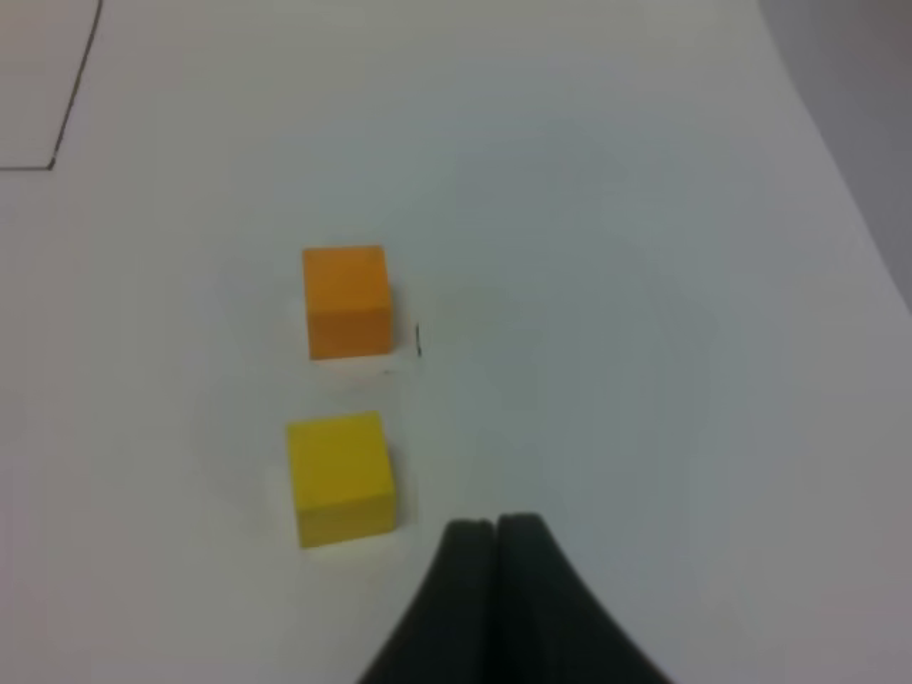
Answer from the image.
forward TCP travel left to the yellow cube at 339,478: 21 cm.
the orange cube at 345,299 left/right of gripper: Left.
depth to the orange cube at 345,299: 42 cm.
